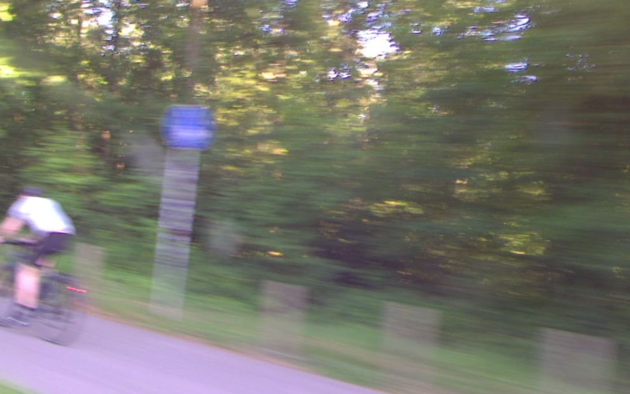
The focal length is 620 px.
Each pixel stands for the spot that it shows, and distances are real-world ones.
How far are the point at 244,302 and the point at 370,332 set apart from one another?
329cm

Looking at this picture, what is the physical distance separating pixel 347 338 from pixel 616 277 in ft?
12.3

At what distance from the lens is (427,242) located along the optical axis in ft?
36.1

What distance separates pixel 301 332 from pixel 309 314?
1.95 meters

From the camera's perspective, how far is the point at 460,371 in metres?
7.26

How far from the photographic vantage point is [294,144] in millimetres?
11994

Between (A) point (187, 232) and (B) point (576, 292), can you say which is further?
(A) point (187, 232)

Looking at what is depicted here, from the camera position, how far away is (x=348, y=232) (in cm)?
1809

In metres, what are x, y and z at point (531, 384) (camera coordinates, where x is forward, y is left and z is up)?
(6.95, -2.44, -2.04)

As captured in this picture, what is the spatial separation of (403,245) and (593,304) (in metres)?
3.38

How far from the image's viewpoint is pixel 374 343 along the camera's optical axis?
26.8 ft

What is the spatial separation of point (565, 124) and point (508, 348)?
10.4 ft

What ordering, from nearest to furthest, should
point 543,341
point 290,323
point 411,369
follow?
1. point 411,369
2. point 543,341
3. point 290,323

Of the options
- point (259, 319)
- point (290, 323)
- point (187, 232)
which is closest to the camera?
point (290, 323)

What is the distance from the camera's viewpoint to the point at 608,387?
22.8ft

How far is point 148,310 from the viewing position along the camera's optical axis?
9.41 metres

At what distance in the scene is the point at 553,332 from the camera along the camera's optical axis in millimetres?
8388

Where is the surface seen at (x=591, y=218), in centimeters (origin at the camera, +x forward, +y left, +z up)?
(716, -314, -25)

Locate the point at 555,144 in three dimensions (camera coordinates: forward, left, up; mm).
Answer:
(8407, -3178, 657)

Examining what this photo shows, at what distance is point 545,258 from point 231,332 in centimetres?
438

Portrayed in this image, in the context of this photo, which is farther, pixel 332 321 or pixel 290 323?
pixel 332 321

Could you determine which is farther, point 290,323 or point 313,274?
point 313,274

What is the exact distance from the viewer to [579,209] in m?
8.14
